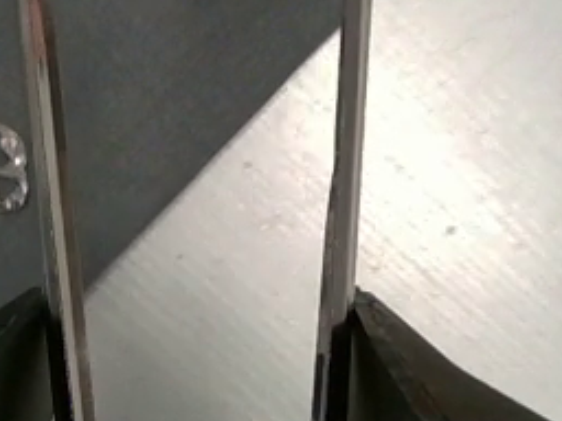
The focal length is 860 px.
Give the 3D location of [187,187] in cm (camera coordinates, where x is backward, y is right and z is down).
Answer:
(-25.9, -2.8, -0.7)

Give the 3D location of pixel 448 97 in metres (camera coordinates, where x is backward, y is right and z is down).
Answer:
(-0.264, 0.051, -0.034)

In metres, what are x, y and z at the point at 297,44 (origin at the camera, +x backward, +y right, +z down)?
(-0.260, 0.005, -0.050)

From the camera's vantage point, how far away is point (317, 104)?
262 mm

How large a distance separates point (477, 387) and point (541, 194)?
17.4cm

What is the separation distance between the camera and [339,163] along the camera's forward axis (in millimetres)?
261

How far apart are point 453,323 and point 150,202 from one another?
98 mm

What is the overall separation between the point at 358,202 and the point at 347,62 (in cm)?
4.3

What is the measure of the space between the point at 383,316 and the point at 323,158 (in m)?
0.13

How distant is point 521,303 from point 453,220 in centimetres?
3.3

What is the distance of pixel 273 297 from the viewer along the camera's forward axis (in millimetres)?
260

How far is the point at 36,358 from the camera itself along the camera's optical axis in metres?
0.13

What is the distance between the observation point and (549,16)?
0.874 ft

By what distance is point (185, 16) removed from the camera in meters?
0.26

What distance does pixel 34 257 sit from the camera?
253mm

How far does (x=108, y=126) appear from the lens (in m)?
0.26

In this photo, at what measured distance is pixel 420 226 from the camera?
263 millimetres

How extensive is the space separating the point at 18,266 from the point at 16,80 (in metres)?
0.06
